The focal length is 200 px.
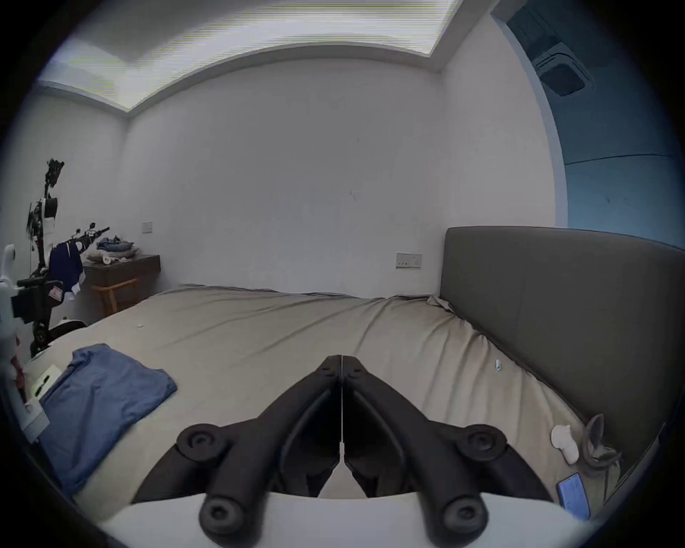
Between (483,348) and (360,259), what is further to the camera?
(360,259)

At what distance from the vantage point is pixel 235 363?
0.55m

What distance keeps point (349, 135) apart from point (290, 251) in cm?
86.9

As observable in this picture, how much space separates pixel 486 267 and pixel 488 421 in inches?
27.28

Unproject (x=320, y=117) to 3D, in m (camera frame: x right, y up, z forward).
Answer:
(-0.149, 1.060, 1.100)

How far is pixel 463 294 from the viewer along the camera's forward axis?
3.270 feet

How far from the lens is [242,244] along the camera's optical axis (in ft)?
4.21

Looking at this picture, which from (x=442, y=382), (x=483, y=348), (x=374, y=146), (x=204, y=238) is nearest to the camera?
(x=442, y=382)

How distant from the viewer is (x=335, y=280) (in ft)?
4.38

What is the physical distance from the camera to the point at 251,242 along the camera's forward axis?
1.28 metres

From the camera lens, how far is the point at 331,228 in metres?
1.27

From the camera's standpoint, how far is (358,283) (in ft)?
4.40

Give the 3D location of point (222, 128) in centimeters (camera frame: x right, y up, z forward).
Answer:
(-89.9, 110.1, 109.0)

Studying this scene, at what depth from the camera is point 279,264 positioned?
131.4 centimetres

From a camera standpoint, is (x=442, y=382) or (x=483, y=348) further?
(x=483, y=348)

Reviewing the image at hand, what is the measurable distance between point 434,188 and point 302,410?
1.44m

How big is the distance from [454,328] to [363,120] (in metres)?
1.38

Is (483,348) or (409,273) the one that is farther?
(409,273)

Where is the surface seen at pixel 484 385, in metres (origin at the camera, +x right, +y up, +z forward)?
(0.432, -0.336, 0.457)

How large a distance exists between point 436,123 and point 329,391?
65.36 inches

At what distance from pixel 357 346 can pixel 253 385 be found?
394 mm

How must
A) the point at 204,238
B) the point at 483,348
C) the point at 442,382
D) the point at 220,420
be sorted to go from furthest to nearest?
the point at 204,238 > the point at 483,348 > the point at 442,382 > the point at 220,420

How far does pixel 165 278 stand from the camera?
1.32 metres
